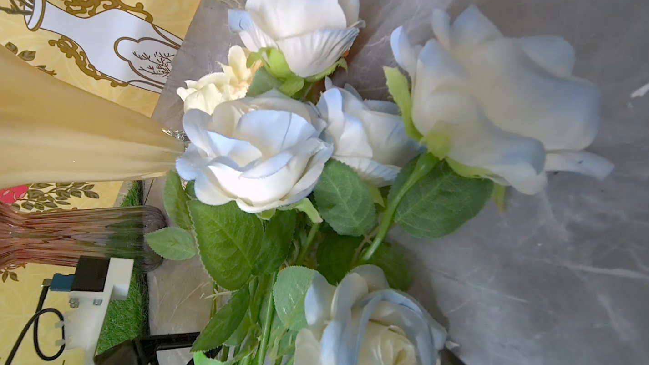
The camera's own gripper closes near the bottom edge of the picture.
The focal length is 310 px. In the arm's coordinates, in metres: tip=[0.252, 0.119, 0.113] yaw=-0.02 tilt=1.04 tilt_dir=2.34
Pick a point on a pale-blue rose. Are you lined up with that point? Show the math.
Pale-blue rose: pixel (371, 355)
Spot straight below the gripper: (425, 323)
Error right in the picture ≈ -0.015 m
Error up in the picture ≈ -0.012 m
Picture right, in the arm's axes = (cos(yaw), sin(yaw)) = (cos(-0.02), sin(-0.02)) = (1.000, -0.020)
Picture up, in the arm's axes = (-sin(yaw), cos(yaw)) = (0.020, 1.000)
Move = error right × picture right + error up × picture up = -0.015 × (1.000, -0.020) + (-0.012) × (0.020, 1.000) = (-0.015, -0.012) m
Goal = tip + move = (0.252, 0.119) + (-0.015, -0.012) = (0.237, 0.107) m
Distance to move = √((-0.015)² + (-0.012)²) = 0.019 m
Lined up (within 0.02 m)? 0.019 < 0.02, so yes
